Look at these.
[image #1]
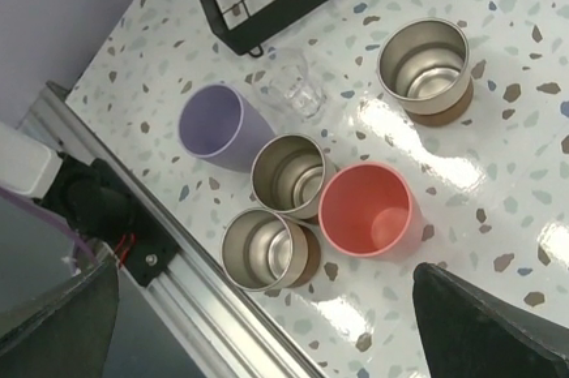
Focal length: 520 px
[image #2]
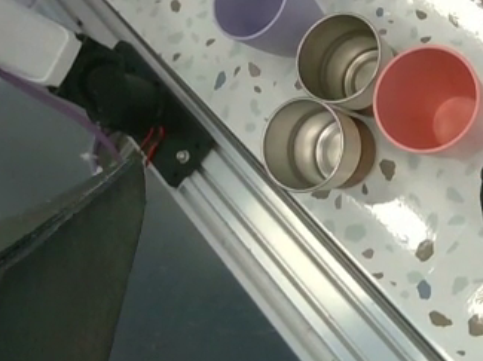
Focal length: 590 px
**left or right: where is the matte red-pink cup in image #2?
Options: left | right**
right

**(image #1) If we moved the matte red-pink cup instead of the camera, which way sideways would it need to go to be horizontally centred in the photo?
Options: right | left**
left

